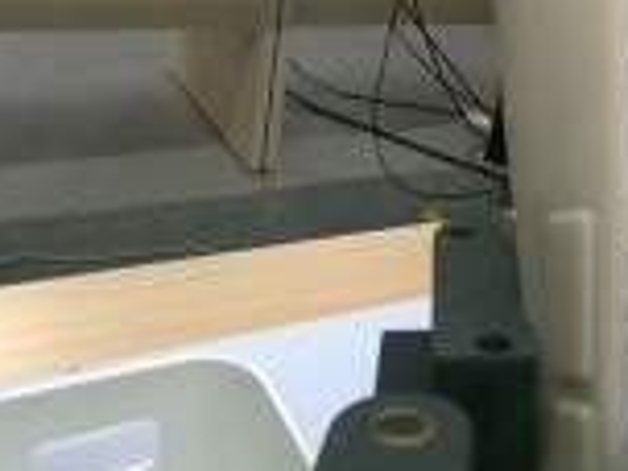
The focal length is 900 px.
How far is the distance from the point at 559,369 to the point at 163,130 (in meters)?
1.993

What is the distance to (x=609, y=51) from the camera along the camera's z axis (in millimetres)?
77

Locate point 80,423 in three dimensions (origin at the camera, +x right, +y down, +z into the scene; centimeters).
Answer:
(-6.8, 5.6, 28.5)

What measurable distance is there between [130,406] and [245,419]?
0.035 metres

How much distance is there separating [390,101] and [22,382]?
182.3cm

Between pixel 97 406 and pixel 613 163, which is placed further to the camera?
pixel 97 406

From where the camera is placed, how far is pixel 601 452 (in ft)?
0.257

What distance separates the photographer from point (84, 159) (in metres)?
1.889

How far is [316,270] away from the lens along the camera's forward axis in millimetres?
544

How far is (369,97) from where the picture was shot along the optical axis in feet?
7.489

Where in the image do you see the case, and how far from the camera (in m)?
(568, 142), 0.078 m

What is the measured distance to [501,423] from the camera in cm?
7.9

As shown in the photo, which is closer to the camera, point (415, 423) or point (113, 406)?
point (415, 423)

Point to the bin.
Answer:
(109, 456)

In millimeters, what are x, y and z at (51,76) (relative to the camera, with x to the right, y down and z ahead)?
(-589, -368, 2187)

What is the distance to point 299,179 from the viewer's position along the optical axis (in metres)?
1.912

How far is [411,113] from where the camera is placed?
87.45 inches

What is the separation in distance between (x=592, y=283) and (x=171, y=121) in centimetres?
203.7
